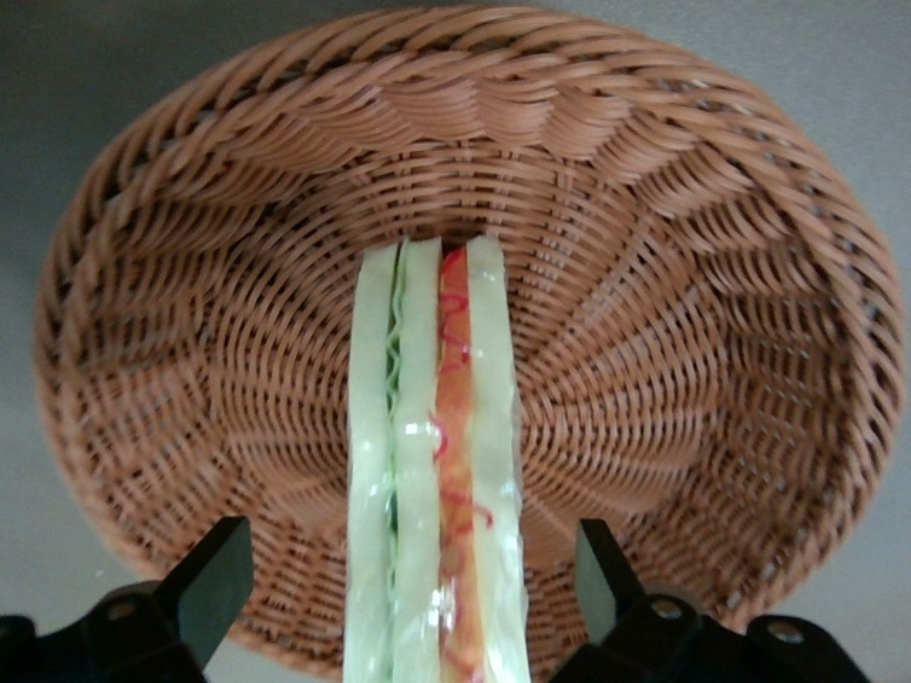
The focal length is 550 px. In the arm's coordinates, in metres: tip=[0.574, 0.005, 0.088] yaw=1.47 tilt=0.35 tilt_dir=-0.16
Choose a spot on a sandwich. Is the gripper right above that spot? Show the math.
Sandwich: pixel (436, 484)
Going straight down, the gripper lands at: (418, 525)
Gap right in the image ≈ 0.006 m
Gap up in the image ≈ 0.015 m
Image right, in the arm's axes = (cos(yaw), sin(yaw)) = (cos(1.47), sin(1.47)) = (0.101, 0.995)
Image up, in the arm's axes = (-sin(yaw), cos(yaw)) = (-0.995, 0.101)
Move = gap right · image right + gap up · image up = 0.006 · (0.101, 0.995) + 0.015 · (-0.995, 0.101) = (-0.014, 0.007) m
Goal = tip + move = (0.574, 0.005) + (-0.014, 0.007) = (0.560, 0.012) m
Length of the move = √((-0.014)² + 0.007²) = 0.016 m
Lined up (within 0.02 m)? 0.016 < 0.02, so yes
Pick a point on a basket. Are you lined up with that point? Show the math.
Basket: pixel (683, 285)
Going straight down, the gripper lands at: (418, 525)
Gap right in the image ≈ 0.093 m
Gap up in the image ≈ 0.047 m
Image right, in the arm's axes = (cos(yaw), sin(yaw)) = (cos(1.47), sin(1.47)) = (0.101, 0.995)
Image up, in the arm's axes = (-sin(yaw), cos(yaw)) = (-0.995, 0.101)
Move = gap right · image right + gap up · image up = 0.093 · (0.101, 0.995) + 0.047 · (-0.995, 0.101) = (-0.037, 0.097) m
Goal = tip + move = (0.574, 0.005) + (-0.037, 0.097) = (0.537, 0.102) m
Length of the move = √((-0.037)² + 0.097²) = 0.104 m
Lined up (within 0.02 m)? 0.104 ≥ 0.02, so no
